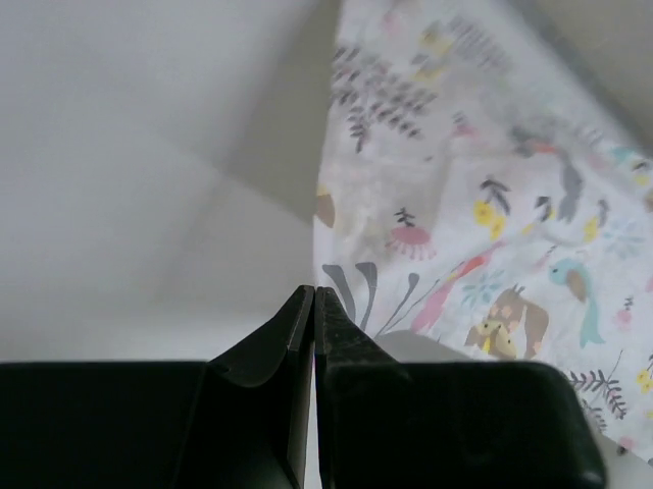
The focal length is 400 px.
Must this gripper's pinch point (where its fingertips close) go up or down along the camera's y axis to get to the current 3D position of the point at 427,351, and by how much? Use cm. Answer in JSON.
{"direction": "down", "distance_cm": 7.5}

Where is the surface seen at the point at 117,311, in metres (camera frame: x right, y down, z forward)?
(-0.137, 0.039, 0.256)

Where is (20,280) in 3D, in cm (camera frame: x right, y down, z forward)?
(-18.2, 1.8, 23.3)

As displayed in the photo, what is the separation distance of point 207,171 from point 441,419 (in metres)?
0.28

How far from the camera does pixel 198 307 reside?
0.917 ft

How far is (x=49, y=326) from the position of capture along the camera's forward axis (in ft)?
0.79

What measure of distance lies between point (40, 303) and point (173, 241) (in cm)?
8.5

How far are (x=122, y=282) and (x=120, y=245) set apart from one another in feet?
0.08

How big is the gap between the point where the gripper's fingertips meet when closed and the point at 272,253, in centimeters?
16.0

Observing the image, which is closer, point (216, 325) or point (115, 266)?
point (115, 266)

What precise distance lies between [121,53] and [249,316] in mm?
197

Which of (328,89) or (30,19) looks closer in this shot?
(30,19)

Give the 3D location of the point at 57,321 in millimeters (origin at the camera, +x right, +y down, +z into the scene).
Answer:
(-166, 43, 241)

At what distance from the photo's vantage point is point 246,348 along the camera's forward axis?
86 mm

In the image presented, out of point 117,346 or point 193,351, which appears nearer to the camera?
point 117,346

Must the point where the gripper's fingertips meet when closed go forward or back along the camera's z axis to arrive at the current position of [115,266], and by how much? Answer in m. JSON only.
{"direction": "forward", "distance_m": 0.107}

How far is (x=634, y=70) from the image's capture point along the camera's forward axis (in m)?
0.47

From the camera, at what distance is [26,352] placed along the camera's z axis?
0.767 feet

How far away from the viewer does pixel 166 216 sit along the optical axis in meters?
0.27

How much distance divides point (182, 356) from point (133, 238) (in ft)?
0.28

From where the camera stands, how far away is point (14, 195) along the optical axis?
0.761 feet

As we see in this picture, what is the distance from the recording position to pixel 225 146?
0.947ft

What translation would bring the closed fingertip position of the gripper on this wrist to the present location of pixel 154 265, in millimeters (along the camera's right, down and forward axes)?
(-112, -6, 118)

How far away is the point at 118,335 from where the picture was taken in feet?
0.84

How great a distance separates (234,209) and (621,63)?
0.49 metres
